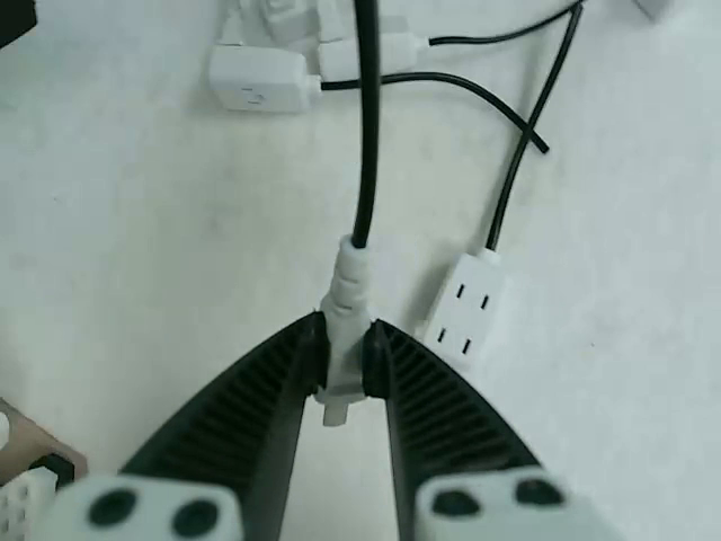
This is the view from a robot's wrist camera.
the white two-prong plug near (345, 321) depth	136 mm
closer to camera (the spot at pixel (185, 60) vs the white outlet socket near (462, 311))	The white outlet socket near (462, 311)
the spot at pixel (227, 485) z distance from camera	80 mm
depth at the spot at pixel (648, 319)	250 mm
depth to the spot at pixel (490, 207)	264 mm
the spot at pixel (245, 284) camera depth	262 mm
